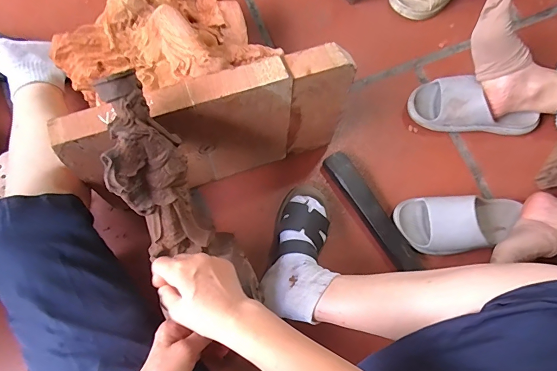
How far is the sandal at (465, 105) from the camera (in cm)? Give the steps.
Opposite edges: (406, 107), (539, 113)
True size ≈ 25.5 cm
Apparent size = √((539 - 406)² + (113 - 107)²) = 133 px
Focal length ≈ 360 px
Distance = focal length × true size / apparent size = 360 × 25.5 / 133 = 69.0 cm
